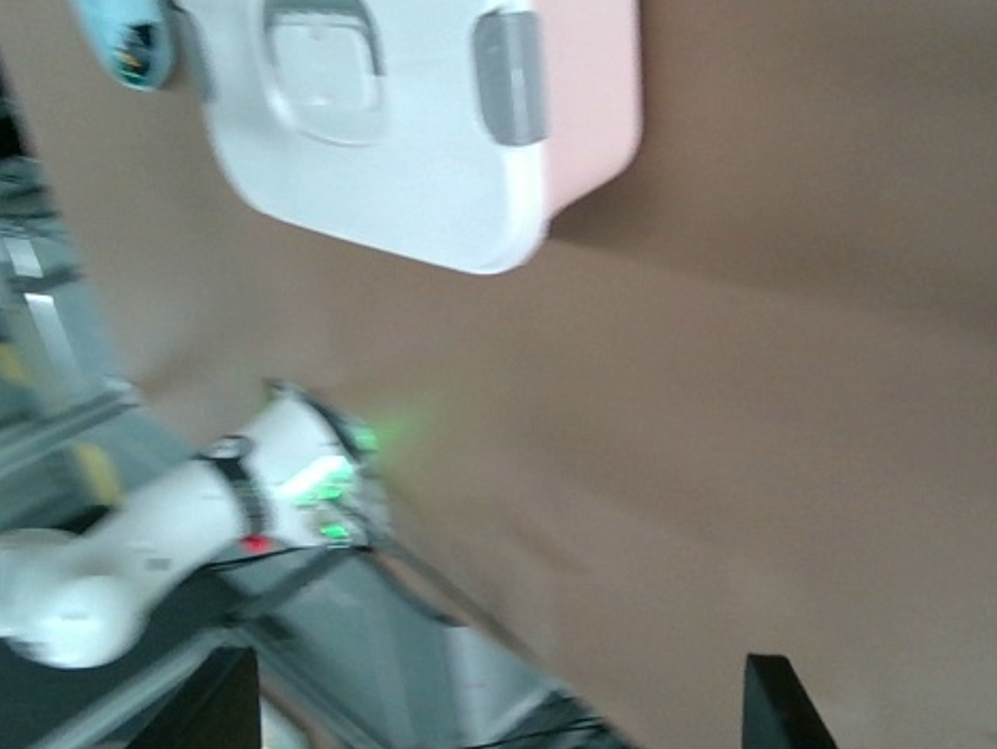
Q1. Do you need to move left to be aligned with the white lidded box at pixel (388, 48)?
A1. Yep

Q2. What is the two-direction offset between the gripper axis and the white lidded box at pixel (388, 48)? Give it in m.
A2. 0.087 metres left; 0.208 metres up.

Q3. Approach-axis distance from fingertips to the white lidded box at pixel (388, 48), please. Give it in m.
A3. 0.339 metres.

